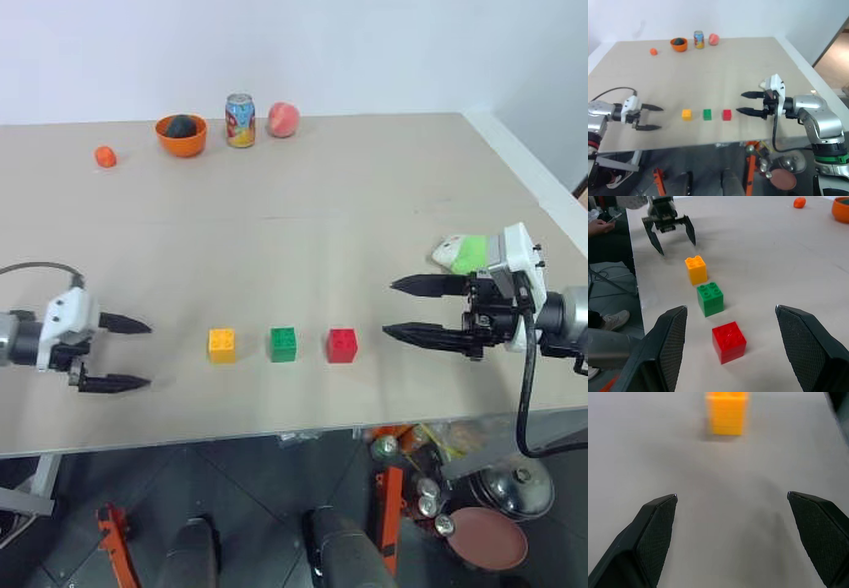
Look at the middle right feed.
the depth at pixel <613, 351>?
0.412m.

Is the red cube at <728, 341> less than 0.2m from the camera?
Yes

